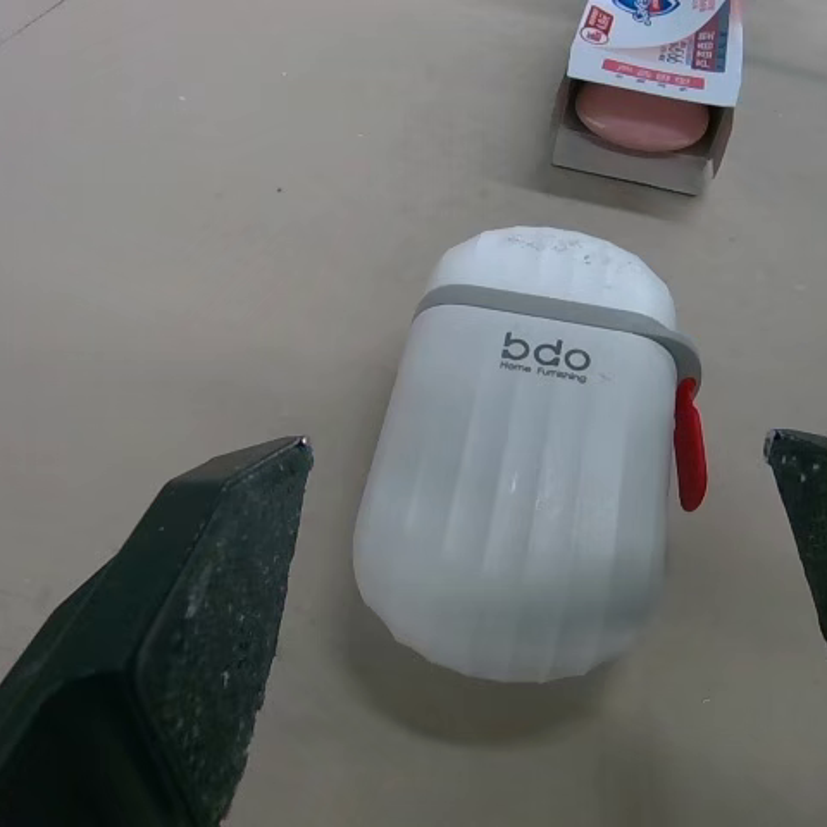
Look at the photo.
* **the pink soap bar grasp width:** 0.8 in
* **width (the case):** 2.8 in
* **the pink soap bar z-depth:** 9.0 in
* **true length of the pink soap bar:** 1.7 in
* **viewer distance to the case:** 4.9 in
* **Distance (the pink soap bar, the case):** 6.4 in
